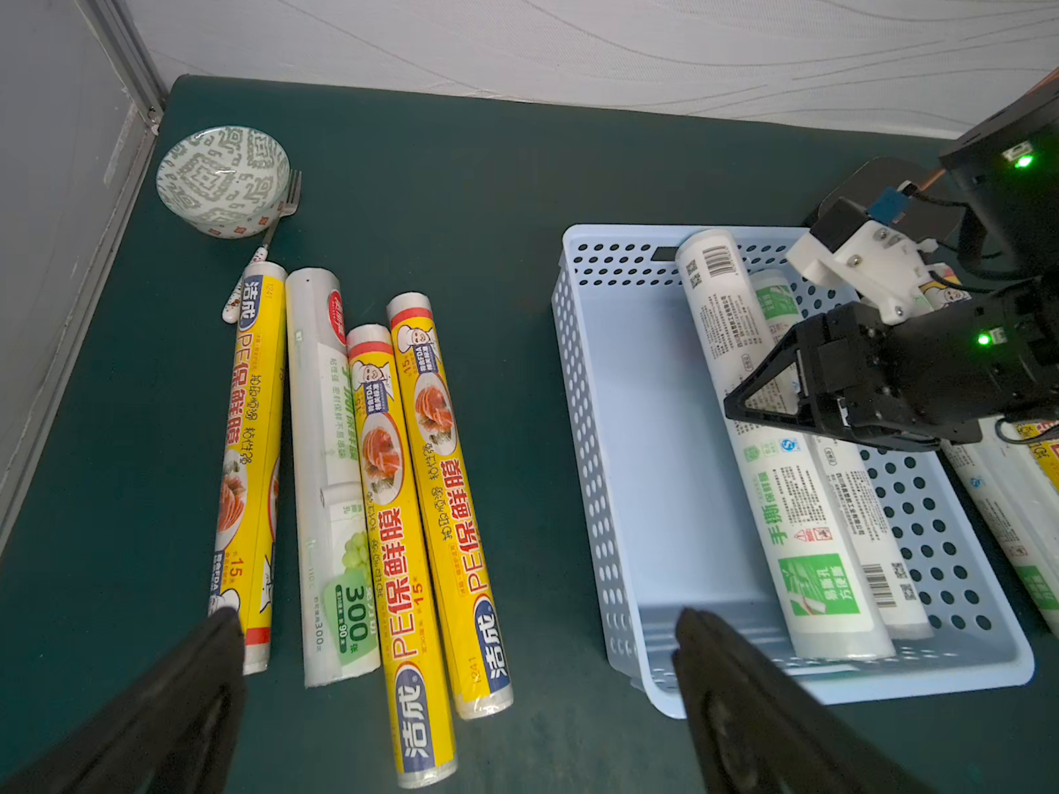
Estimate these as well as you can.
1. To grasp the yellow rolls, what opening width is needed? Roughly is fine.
4 centimeters.
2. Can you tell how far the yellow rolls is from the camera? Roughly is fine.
32 centimeters.
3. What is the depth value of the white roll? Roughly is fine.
31 centimeters.
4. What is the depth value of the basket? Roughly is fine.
31 centimeters.
